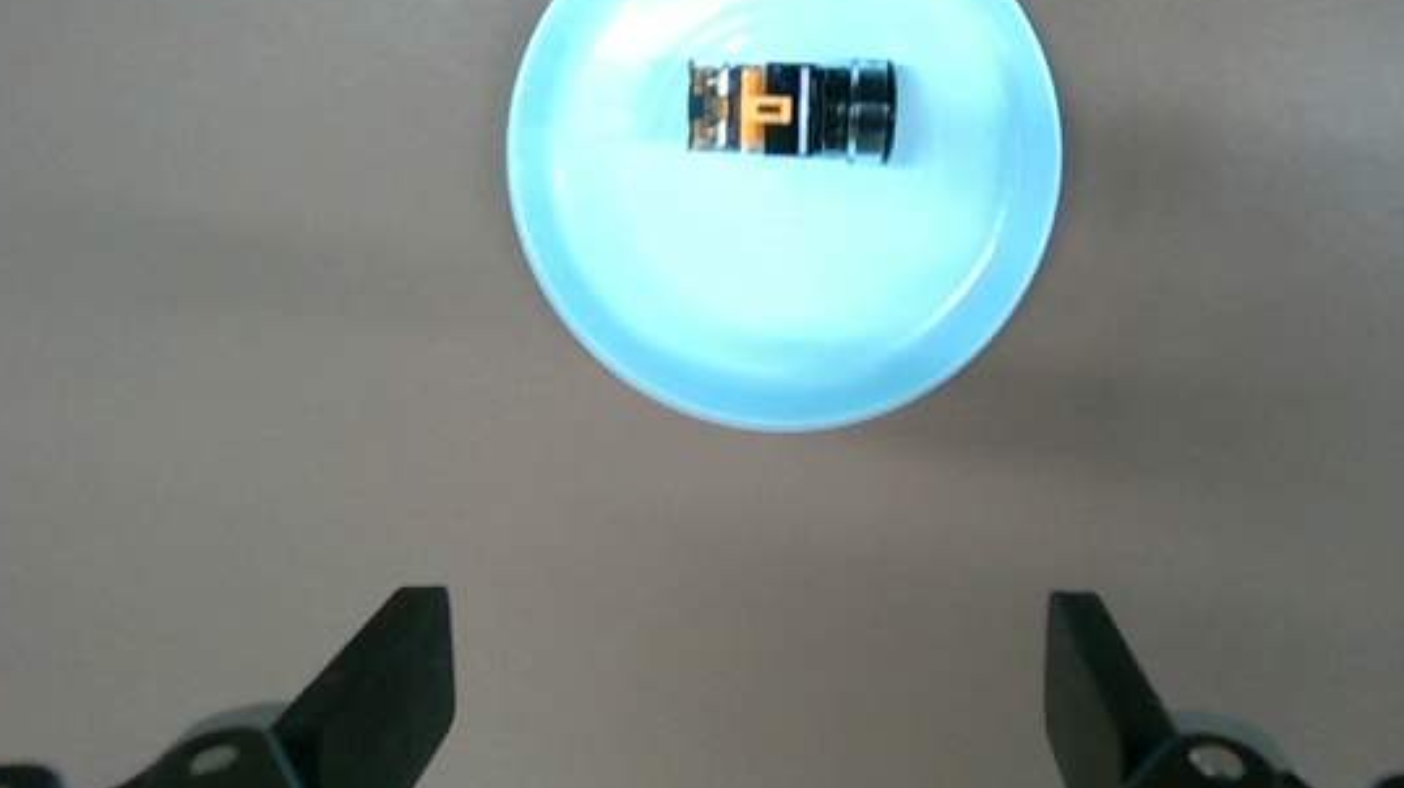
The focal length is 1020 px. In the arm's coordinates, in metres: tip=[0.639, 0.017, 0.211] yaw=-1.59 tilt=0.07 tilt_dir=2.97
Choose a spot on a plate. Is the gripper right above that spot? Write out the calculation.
Plate: pixel (755, 335)
Where the gripper would land: (789, 354)
Gap right in the picture ≈ -0.011 m
Gap up in the picture ≈ 0.007 m
Picture right, in the arm's axes = (cos(yaw), sin(yaw)) = (cos(-1.59), sin(-1.59)) = (-0.019, -1.000)
Picture up, in the arm's axes = (-sin(yaw), cos(yaw)) = (1.000, -0.019)
Move = gap right × picture right + gap up × picture up = -0.011 × (-0.019, -1.000) + 0.007 × (1.000, -0.019) = (0.007, 0.011) m
Goal = tip + move = (0.639, 0.017) + (0.007, 0.011) = (0.646, 0.028) m
Length of the move = √(0.007² + 0.011²) = 0.013 m
Lined up (within 0.02 m)? 0.013 < 0.02, so yes
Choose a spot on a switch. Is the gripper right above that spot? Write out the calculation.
Switch: pixel (792, 113)
Where the gripper would land: (789, 354)
Gap right in the picture ≈ 0.004 m
Gap up in the picture ≈ 0.085 m
Picture right, in the arm's axes = (cos(yaw), sin(yaw)) = (cos(-1.59), sin(-1.59)) = (-0.019, -1.000)
Picture up, in the arm's axes = (-sin(yaw), cos(yaw)) = (1.000, -0.019)
Move = gap right × picture right + gap up × picture up = 0.004 × (-0.019, -1.000) + 0.085 × (1.000, -0.019) = (0.085, -0.006) m
Goal = tip + move = (0.639, 0.017) + (0.085, -0.006) = (0.724, 0.011) m
Length of the move = √(0.085² + (-0.006)²) = 0.085 m
Lined up (within 0.02 m)? 0.085 ≥ 0.02, so no
